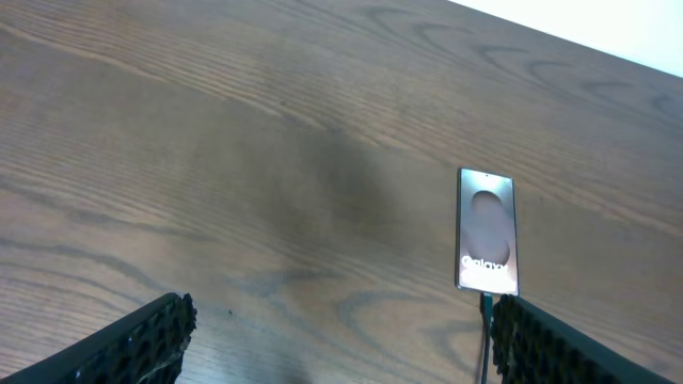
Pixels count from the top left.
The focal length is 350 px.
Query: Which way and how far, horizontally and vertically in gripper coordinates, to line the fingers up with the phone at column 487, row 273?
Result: right by 0.172 m; down by 0.199 m
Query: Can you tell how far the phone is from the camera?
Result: approx. 0.416 m
